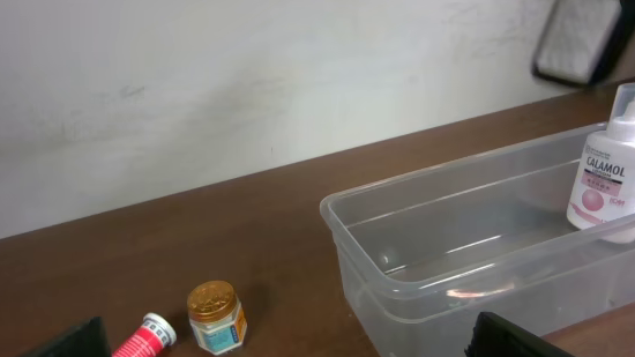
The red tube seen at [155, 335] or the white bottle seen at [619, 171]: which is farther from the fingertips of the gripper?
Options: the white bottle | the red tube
the white bottle
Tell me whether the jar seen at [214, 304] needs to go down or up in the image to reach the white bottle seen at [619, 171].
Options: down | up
up
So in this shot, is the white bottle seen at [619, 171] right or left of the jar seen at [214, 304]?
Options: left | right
right
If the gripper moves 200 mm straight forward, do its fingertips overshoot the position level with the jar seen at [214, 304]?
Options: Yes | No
Yes
